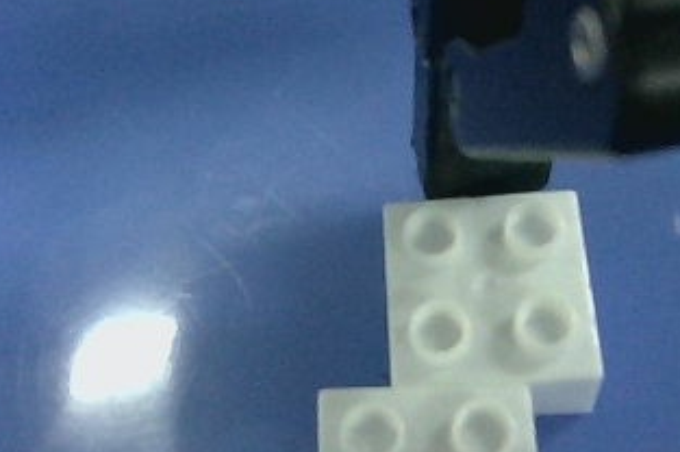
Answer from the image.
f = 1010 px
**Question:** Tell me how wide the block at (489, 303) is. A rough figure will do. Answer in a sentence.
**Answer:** I'd put it at 3 cm.

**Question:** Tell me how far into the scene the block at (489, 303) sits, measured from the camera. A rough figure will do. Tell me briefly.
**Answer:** Depth: 16 cm.

